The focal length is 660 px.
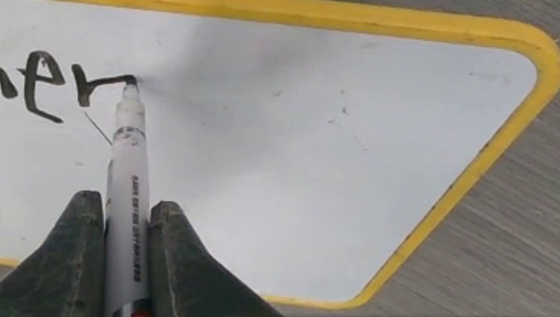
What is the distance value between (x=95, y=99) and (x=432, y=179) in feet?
0.364

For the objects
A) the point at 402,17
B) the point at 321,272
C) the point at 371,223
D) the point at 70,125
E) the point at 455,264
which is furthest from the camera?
the point at 455,264

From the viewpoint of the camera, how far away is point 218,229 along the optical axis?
0.269 m

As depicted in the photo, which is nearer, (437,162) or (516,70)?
(516,70)

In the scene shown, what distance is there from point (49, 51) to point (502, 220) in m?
0.272

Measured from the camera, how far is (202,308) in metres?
0.086

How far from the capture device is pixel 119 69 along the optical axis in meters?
0.182

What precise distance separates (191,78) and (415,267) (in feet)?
0.740

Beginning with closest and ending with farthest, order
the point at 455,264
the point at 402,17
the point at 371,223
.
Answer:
1. the point at 402,17
2. the point at 371,223
3. the point at 455,264

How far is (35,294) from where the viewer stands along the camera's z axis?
86mm

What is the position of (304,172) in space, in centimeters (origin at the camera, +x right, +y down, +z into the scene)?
(0.7, 0.5, 22.7)

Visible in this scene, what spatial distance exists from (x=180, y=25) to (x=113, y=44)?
0.068ft

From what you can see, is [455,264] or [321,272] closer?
[321,272]

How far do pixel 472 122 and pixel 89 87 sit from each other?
0.109 metres

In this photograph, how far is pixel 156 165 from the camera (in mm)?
227

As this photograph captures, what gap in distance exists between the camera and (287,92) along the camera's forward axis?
0.189 metres

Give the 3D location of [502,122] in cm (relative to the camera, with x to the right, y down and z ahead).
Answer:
(6.0, -1.0, 19.8)

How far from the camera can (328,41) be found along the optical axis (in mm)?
171

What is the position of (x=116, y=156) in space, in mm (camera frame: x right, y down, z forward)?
(-37, 0, 145)

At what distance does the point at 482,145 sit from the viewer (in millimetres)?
209

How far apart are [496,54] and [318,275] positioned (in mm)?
155

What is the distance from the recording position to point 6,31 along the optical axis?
6.60 inches

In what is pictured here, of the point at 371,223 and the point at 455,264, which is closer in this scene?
the point at 371,223
